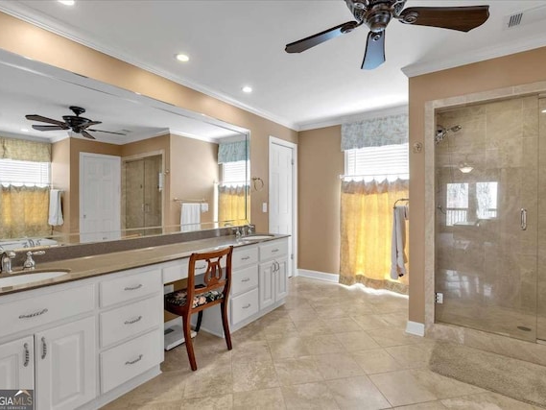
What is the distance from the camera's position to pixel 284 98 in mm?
3388

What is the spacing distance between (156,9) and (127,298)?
6.17ft

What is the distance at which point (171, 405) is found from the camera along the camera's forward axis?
1734 millimetres

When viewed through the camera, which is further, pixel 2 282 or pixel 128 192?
pixel 128 192

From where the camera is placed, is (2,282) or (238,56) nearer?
(2,282)

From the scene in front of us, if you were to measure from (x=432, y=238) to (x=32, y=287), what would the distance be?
9.52ft

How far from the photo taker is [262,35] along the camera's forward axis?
6.87ft

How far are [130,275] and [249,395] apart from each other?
3.63 feet

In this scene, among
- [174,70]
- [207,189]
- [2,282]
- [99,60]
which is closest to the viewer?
[2,282]

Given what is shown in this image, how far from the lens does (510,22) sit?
75.7 inches

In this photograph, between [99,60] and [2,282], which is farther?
[99,60]

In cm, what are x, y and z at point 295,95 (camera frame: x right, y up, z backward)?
(27, 131, -330)

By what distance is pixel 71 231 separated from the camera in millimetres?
2118

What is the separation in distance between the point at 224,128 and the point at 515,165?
291 cm

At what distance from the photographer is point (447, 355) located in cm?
225

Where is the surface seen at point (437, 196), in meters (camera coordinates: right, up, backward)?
(1.59, 0.08, -2.63)

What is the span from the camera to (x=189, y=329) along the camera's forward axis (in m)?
2.11

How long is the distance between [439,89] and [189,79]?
7.89 ft

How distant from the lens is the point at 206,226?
3.17 m

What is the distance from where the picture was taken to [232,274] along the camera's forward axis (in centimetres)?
263

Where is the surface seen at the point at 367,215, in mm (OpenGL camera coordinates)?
(1364, -150, -3922)

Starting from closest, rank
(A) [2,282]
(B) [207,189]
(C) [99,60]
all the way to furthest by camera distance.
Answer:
1. (A) [2,282]
2. (C) [99,60]
3. (B) [207,189]

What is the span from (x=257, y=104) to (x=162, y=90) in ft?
4.21
